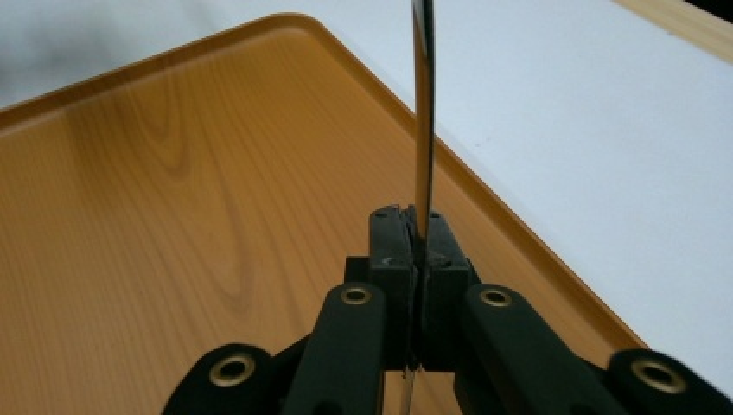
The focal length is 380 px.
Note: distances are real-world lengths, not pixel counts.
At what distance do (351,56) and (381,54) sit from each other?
0.03 metres

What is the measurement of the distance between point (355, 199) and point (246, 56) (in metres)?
0.16

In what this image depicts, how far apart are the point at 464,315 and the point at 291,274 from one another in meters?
0.14

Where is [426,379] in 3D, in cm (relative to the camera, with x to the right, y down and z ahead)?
(2.7, 7.7, 16.8)

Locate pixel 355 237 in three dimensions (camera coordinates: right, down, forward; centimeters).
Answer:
(-0.6, 1.7, 20.8)

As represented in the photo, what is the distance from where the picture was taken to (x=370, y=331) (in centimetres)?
6.0

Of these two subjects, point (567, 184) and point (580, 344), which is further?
point (567, 184)

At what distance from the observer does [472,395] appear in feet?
0.21

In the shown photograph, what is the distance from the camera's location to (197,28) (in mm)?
322

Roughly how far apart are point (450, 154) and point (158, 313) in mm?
181

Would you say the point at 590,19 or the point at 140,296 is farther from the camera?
the point at 590,19

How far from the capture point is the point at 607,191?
0.740 ft

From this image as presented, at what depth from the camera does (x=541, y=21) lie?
31.8 centimetres

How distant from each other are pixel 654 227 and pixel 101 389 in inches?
11.67

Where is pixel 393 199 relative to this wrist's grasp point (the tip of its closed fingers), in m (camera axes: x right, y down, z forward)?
(0.007, -0.011, 0.108)

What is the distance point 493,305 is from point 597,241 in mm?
177

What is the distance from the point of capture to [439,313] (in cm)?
7.4

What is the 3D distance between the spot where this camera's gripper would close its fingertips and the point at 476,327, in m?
0.05

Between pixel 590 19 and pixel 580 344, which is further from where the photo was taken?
pixel 590 19

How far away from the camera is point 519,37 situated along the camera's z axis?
12.11 inches

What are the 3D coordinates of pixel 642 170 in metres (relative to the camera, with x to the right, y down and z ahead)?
(0.173, -0.023, 0.233)

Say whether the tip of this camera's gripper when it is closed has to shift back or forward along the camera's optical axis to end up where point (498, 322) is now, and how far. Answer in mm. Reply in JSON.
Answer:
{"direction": "back", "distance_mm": 50}

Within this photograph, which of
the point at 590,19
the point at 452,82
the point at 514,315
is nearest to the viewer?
the point at 514,315

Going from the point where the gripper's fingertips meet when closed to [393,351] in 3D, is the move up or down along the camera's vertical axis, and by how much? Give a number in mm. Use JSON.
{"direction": "down", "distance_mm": 22}

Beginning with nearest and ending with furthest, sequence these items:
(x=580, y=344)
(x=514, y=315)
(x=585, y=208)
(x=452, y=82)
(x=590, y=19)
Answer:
(x=514, y=315) < (x=580, y=344) < (x=585, y=208) < (x=452, y=82) < (x=590, y=19)

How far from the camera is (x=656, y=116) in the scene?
25.7 centimetres

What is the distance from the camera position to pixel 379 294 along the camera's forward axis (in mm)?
70
